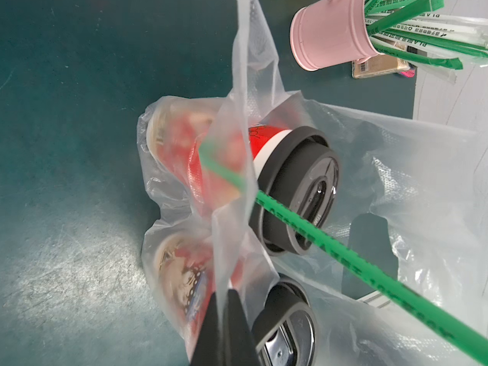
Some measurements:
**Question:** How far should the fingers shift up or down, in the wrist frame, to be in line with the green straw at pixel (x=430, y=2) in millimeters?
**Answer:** up: 108 millimeters

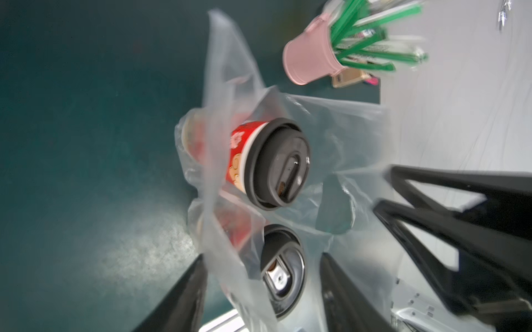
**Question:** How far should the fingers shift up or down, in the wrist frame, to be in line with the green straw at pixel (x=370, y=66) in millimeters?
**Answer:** up: 81 millimeters

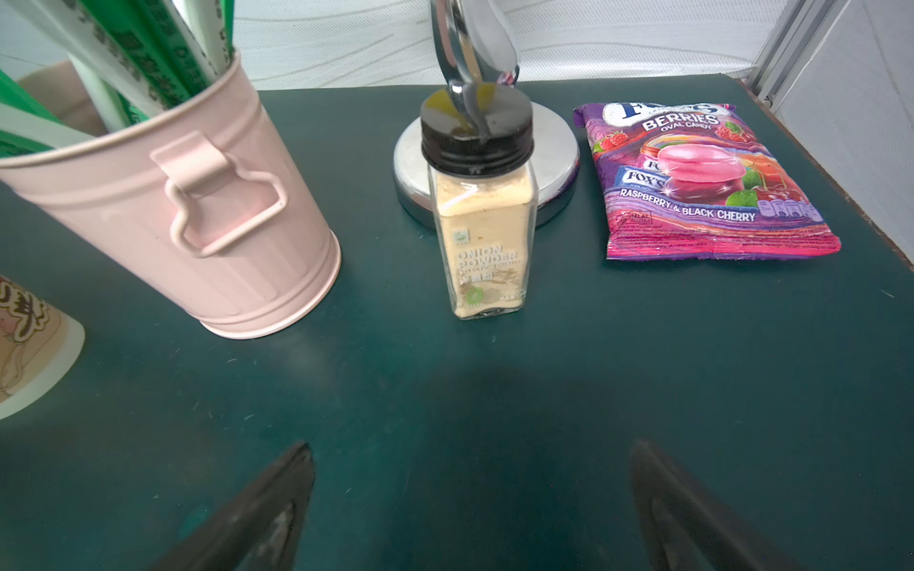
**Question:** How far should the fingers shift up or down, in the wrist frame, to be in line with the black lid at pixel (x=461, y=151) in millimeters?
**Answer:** up: 73 millimeters

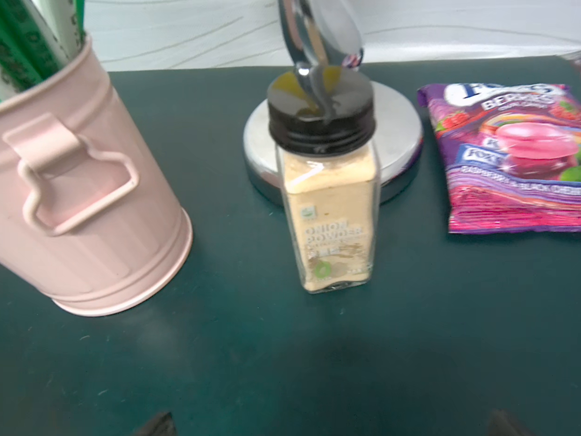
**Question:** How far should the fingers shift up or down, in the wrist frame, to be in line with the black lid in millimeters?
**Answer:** up: 75 millimeters

